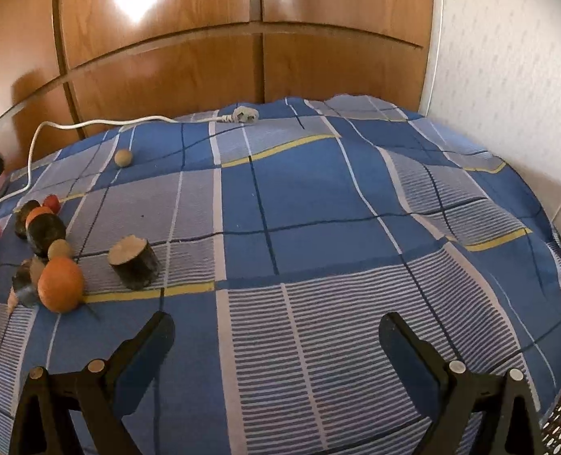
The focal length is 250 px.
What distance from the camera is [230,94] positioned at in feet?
1.391

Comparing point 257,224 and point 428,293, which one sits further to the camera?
point 257,224

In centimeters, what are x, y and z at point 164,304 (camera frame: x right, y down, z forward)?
(-7.5, 4.9, 14.3)

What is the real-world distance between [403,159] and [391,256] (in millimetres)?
116

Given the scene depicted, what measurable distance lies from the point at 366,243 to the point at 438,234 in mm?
67

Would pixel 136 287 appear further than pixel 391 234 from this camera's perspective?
No

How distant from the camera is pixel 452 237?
178 millimetres

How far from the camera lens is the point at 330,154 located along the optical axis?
0.245 m

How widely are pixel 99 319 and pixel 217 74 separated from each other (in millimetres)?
437

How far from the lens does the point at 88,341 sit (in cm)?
11.5

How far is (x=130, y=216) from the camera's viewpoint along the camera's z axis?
0.683 ft

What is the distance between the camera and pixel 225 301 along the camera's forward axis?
14.6cm

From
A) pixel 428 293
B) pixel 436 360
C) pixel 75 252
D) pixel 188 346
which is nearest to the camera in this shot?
pixel 436 360

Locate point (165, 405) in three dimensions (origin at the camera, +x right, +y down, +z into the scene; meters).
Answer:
(-0.059, 0.092, 0.094)

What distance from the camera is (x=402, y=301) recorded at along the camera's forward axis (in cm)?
14.5

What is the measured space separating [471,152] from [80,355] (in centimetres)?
57.0

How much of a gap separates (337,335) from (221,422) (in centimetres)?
7.9

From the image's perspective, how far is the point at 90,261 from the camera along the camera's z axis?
16.6 centimetres

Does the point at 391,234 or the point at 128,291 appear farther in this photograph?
the point at 391,234

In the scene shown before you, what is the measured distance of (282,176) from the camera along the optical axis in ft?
0.814

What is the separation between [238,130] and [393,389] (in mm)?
288

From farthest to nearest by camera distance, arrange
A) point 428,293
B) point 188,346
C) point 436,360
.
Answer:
point 428,293
point 188,346
point 436,360

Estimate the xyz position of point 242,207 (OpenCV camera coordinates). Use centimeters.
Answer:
(-3.3, -1.7, 21.4)
